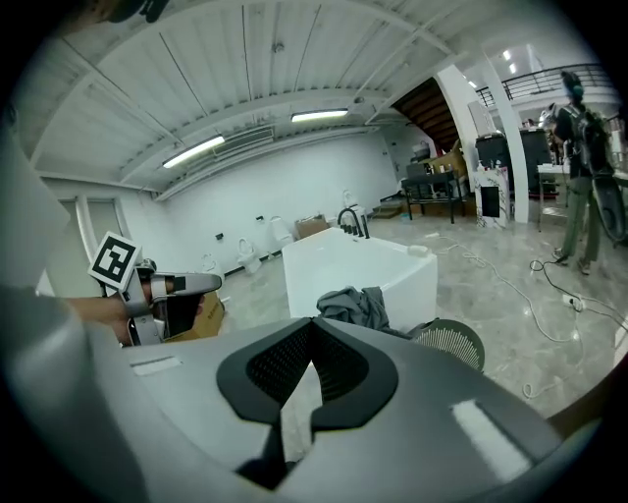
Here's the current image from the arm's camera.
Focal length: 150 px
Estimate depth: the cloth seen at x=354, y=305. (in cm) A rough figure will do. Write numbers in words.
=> Forty-six centimetres.
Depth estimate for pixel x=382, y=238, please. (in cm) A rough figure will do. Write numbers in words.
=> Two hundred forty-four centimetres.
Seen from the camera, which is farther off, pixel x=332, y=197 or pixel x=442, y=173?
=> Pixel x=332, y=197.
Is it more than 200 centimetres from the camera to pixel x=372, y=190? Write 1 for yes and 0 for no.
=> 1
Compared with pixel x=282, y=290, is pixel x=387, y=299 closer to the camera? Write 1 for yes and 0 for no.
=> 1
